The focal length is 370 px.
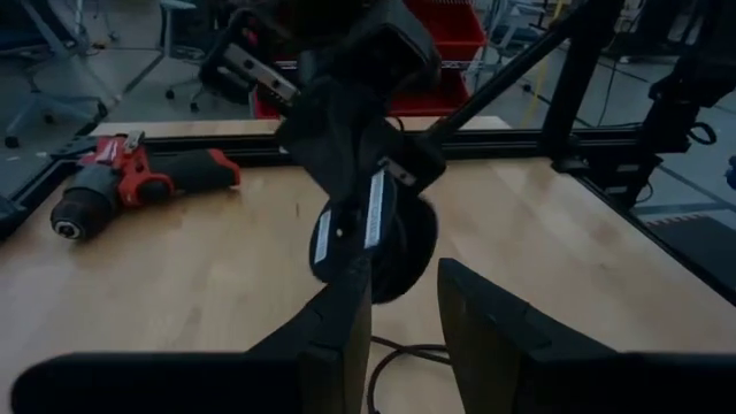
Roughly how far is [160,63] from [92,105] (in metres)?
1.33

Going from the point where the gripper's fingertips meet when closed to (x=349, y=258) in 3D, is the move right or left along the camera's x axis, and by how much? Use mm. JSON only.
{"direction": "left", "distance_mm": 21}

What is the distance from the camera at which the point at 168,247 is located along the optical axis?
390mm

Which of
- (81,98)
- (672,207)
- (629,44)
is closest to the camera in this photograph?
(672,207)

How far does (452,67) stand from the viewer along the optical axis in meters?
1.90

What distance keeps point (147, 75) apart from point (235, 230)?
142.40 inches

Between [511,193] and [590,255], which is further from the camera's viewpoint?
[511,193]

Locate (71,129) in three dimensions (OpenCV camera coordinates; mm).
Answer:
(-1876, -507, 2314)

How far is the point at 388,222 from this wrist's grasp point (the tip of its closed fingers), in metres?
0.07

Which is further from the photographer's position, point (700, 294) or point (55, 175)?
point (55, 175)

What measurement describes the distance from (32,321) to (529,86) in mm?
3757

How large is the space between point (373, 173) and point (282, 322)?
171 mm

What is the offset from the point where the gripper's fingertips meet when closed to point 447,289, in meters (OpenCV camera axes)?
(0.009, 0.000, -0.018)

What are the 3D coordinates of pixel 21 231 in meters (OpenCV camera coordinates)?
(-0.375, 0.023, 0.396)

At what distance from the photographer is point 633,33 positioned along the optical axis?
4058 millimetres

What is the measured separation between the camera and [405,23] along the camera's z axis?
244 mm

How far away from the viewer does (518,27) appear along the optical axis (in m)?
3.48

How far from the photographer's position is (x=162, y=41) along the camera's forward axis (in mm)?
2640

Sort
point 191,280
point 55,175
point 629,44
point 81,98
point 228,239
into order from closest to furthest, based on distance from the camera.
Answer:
1. point 191,280
2. point 228,239
3. point 55,175
4. point 81,98
5. point 629,44

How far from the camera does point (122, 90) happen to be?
9.598ft

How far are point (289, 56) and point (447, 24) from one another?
196.3 cm

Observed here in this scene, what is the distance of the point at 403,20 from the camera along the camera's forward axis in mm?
243

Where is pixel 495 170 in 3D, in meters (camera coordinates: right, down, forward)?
(0.192, -0.061, 0.574)

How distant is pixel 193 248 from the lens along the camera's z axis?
1.281ft

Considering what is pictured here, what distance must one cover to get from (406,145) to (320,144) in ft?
0.27

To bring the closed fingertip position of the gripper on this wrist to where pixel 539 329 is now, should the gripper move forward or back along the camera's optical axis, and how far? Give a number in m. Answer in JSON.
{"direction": "back", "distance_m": 0.045}

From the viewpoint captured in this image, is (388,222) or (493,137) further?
(493,137)
